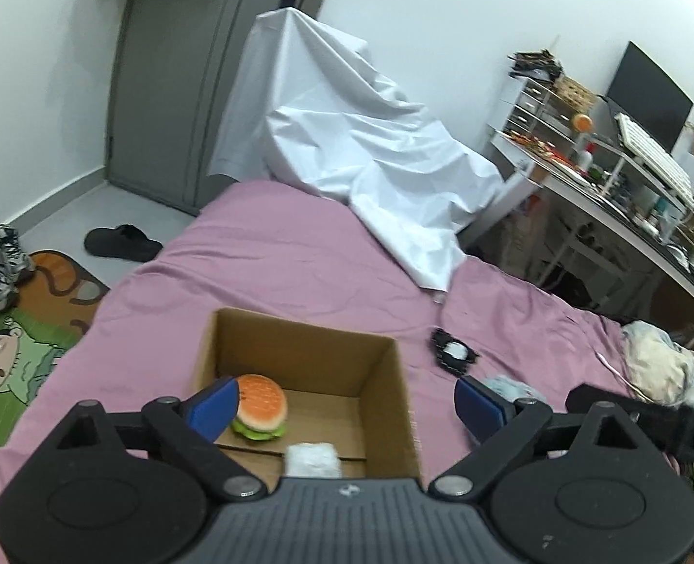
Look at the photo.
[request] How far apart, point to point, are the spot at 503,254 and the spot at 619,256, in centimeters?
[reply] That's roughly 49.0 centimeters.
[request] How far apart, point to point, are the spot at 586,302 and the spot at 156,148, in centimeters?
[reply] That's roughly 170.1 centimeters.
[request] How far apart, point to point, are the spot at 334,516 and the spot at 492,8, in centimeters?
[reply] That's roughly 118.2 centimeters.
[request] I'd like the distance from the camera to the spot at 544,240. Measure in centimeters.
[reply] Maybe 98.2 centimeters.
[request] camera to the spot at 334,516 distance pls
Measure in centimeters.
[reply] About 5.1 centimeters.
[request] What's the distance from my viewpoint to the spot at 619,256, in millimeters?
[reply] The camera is 1000 millimeters from the spot at 619,256.
